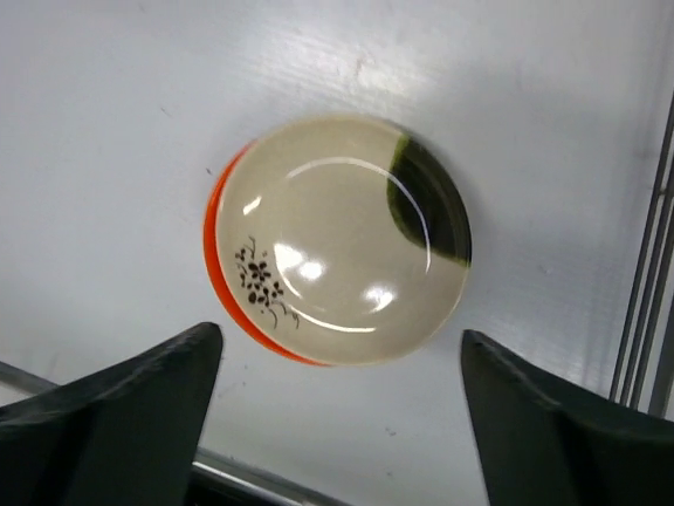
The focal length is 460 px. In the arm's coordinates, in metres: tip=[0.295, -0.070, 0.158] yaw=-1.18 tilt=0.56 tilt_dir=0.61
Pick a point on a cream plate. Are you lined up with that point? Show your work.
Cream plate: at (345, 239)
Where the gripper would land: (380, 233)
Error right in the picture ≈ -0.022 m
Error up in the picture ≈ -0.006 m
Picture right, in the arm's axes = (cos(yaw), sin(yaw)) = (cos(-1.18), sin(-1.18)) = (0.381, -0.925)
Picture up, in the arm's axes = (-sin(yaw), cos(yaw)) = (0.925, 0.381)
Move = error right × picture right + error up × picture up = -0.022 × (0.381, -0.925) + (-0.006) × (0.925, 0.381) = (-0.014, 0.018) m
New position = tip + move = (0.295, -0.070) + (-0.014, 0.018) = (0.281, -0.052) m
Length of the move = √((-0.014)² + 0.018²) = 0.023 m
Lined up (within 0.02 m)? 0.023 ≥ 0.02, so no
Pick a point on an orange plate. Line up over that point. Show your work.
Orange plate: at (210, 223)
Where the gripper would land: (380, 233)
Error right in the picture ≈ -0.106 m
Error up in the picture ≈ 0.005 m
Picture right, in the arm's axes = (cos(yaw), sin(yaw)) = (cos(-1.18), sin(-1.18)) = (0.381, -0.925)
Picture up, in the arm's axes = (-sin(yaw), cos(yaw)) = (0.925, 0.381)
Move = error right × picture right + error up × picture up = -0.106 × (0.381, -0.925) + 0.005 × (0.925, 0.381) = (-0.036, 0.100) m
New position = tip + move = (0.295, -0.070) + (-0.036, 0.100) = (0.259, 0.030) m
Length of the move = √((-0.036)² + 0.100²) = 0.106 m
Lined up to begin with (within 0.02 m)? 0.106 ≥ 0.02, so no
